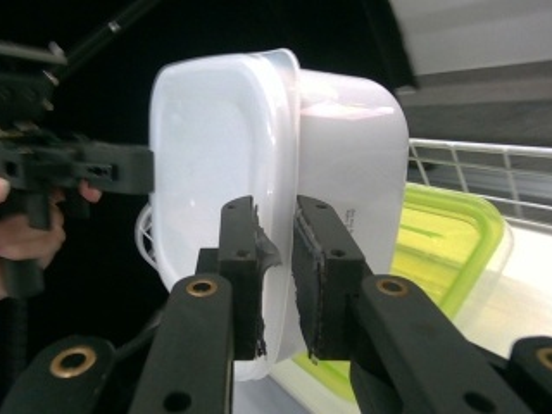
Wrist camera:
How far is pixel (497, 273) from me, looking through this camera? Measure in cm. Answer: Roughly 20.5 cm.
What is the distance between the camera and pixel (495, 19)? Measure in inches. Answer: Around 57.7 in.
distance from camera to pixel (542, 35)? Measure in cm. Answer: It's 142.6 cm away.
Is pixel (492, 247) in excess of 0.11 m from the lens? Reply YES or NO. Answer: YES
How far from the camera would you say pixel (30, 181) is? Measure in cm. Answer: It's 18.1 cm away.
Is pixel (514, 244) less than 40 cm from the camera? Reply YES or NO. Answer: YES
